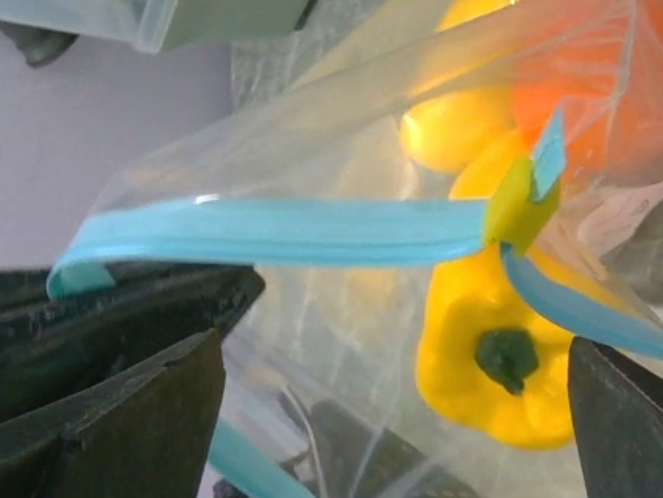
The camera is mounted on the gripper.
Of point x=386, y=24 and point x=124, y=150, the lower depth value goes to point x=386, y=24.
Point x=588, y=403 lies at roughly 12.2 centimeters from the camera.
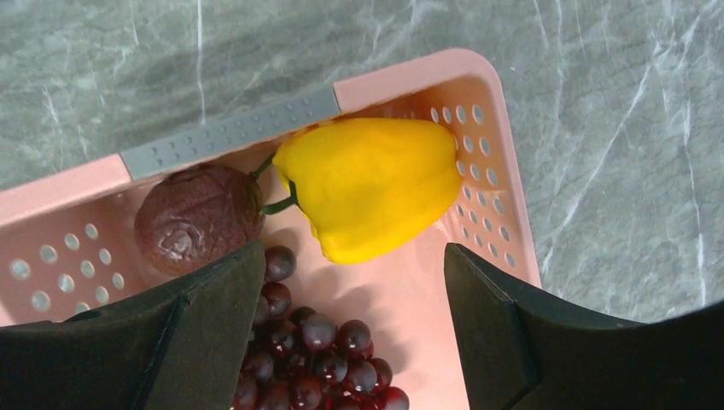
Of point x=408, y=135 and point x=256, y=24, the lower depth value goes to point x=408, y=135.
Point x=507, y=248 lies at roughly 18.9 centimeters from the camera.
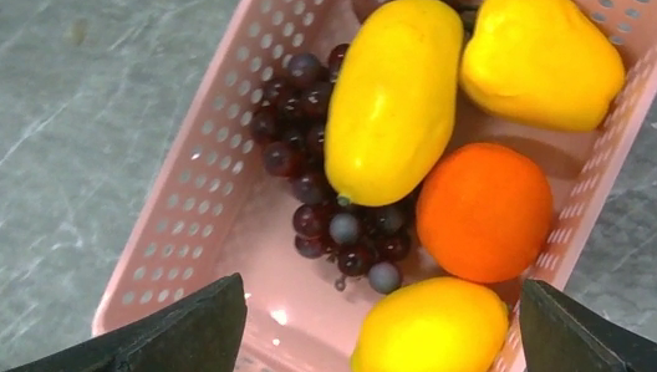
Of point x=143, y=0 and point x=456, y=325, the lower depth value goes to point x=456, y=325.
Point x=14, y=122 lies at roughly 43.4 centimeters from the camera.
